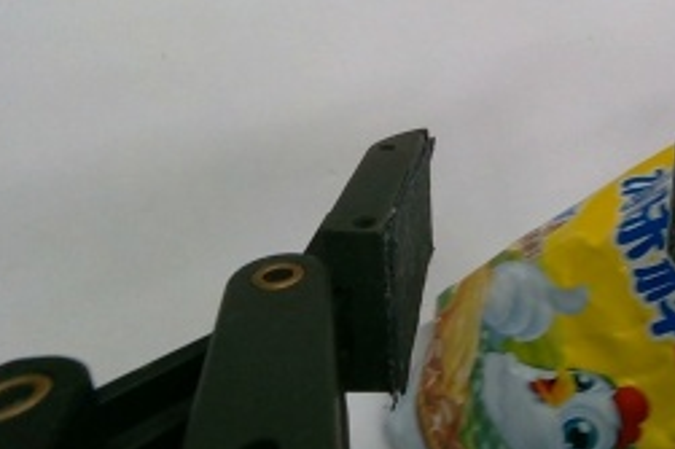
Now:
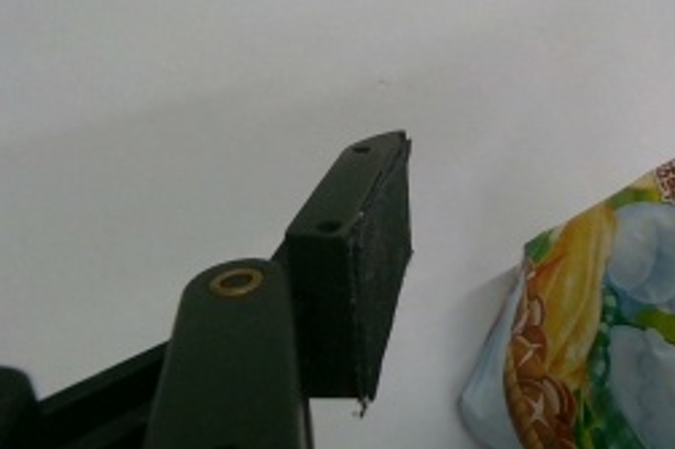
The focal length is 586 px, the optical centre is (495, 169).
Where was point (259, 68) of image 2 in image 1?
[234, 165]
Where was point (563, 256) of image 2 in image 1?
[458, 304]
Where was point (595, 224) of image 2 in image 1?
[480, 279]
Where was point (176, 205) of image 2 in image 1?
[167, 273]
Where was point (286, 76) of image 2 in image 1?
[255, 171]
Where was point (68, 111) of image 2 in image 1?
[88, 204]
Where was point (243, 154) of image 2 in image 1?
[220, 233]
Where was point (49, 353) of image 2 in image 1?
hidden
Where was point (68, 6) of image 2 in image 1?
[91, 125]
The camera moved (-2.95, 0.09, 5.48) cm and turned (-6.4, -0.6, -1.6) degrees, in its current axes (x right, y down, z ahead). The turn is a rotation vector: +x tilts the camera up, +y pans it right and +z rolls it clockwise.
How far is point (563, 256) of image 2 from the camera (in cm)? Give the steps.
In image 1: (458, 304)
Lens distortion: small
Corrected for the turn = (458, 304) rotated by (6.4, 0.6, 1.6) degrees = (462, 235)
Disparity in x = 462 - 563 = -101 px
Pixels from centre = 462 - 495 = -33 px
Depth = (focal length · move right - pixels from centre · move ahead) / disparity = (586 · (-2.95) - (-33) · 5.48) / (-101) = (-1728.7 - (-180.84)) / (-101) = -1547.86 / (-101) = 15.3 cm
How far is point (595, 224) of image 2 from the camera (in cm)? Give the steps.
In image 1: (480, 279)
Lens distortion: small
Corrected for the turn = (480, 279) rotated by (6.4, 0.6, 1.6) degrees = (484, 212)
Disparity in x = 484 - 595 = -111 px
Pixels from centre = 484 - 495 = -11 px
Depth = (focal length · move right - pixels from centre · move ahead) / disparity = (586 · (-2.95) - (-11) · 5.48) / (-111) = (-1728.7 - (-60.28)) / (-111) = -1668.42 / (-111) = 15.0 cm
